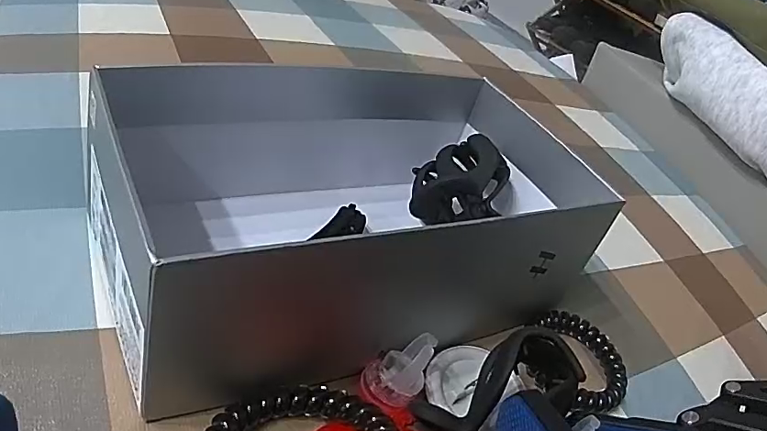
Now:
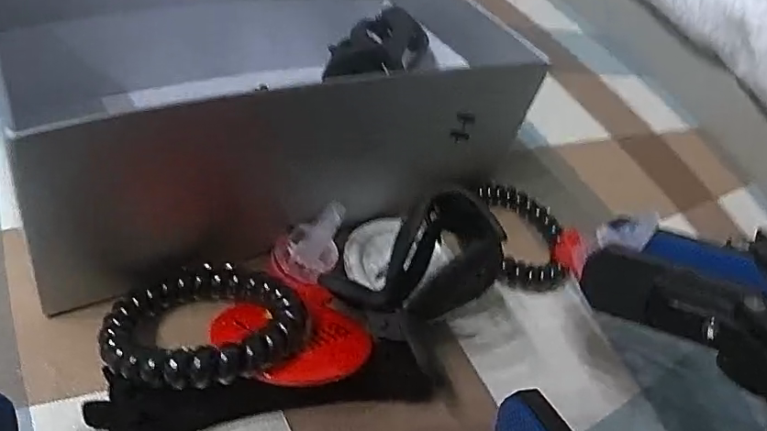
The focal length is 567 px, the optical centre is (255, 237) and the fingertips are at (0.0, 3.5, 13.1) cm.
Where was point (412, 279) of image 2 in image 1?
[490, 406]
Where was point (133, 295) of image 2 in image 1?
[232, 409]
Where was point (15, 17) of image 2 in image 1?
[128, 118]
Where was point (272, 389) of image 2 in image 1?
out of view
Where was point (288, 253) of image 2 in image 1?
[379, 378]
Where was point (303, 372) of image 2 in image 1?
out of view
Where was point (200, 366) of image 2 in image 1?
out of view
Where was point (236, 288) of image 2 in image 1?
[330, 409]
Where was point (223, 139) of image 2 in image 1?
[338, 275]
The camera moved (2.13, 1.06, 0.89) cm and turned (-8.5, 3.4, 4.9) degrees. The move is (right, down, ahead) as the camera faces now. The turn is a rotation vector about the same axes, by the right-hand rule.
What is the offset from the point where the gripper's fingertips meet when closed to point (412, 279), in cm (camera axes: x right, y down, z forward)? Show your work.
Same point in image 1: (490, 406)
Lens distortion: too large to triangulate
Depth by eye: about 14.5 cm
Right of the camera = (x - centre x) * depth / focal length = (412 - 255) * 14.5 / 567 = 4.0 cm
Down from the camera = (y - centre y) * depth / focal length = (279 - 237) * 14.5 / 567 = 1.1 cm
Offset = (right, down, depth) - fingertips = (4.0, 1.1, 14.5) - (0.0, 3.5, 13.1) = (4.0, -2.4, 1.4) cm
Between the fingers? no
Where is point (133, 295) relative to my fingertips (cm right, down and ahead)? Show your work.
Same point in image 1: (232, 409)
Lens distortion: small
With the camera's turn undone = (232, 409) rotated by (8.5, -3.4, -4.9) degrees = (210, 324)
Shift in x = 210 - 133 = 77 px
Pixels from centre = 210 - 255 = -45 px
Depth = (focal length * move right - pixels from centre * move ahead) / shift = (567 * 2.13 - (-45) * 0.89) / 77 = (1207.71 - (-40.05)) / 77 = 1247.76 / 77 = 16.2 cm
Right of the camera = (x - centre x) * depth / focal length = (133 - 255) * 16.2 / 567 = -3.5 cm
Down from the camera = (y - centre y) * depth / focal length = (295 - 237) * 16.2 / 567 = 1.7 cm
Offset = (right, down, depth) - fingertips = (-3.5, 1.7, 16.2) - (0.0, 3.5, 13.1) = (-3.5, -1.8, 3.1) cm
Between the fingers? no
